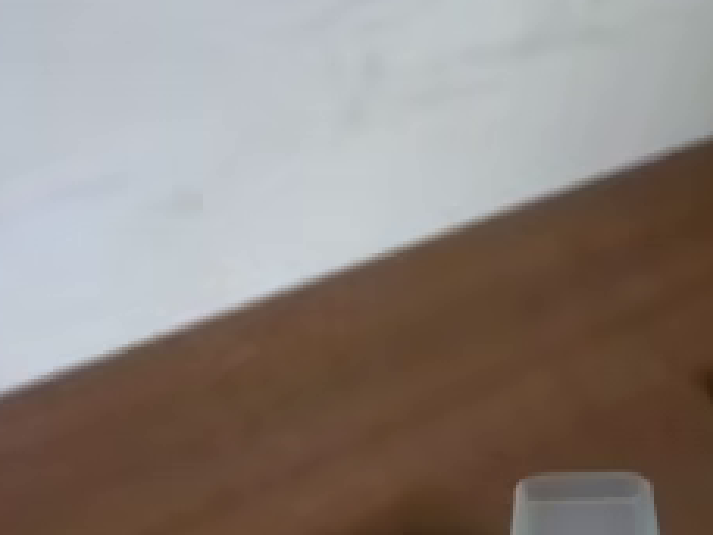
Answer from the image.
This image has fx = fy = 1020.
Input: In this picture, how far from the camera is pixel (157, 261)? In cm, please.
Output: approximately 55.7 centimeters
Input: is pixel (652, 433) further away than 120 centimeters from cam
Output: no
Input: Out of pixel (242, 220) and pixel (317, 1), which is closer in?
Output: pixel (317, 1)
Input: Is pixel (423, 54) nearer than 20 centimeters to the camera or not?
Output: no
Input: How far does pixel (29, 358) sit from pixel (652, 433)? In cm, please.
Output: approximately 32.9 centimeters
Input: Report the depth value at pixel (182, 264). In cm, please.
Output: approximately 56.7 centimeters
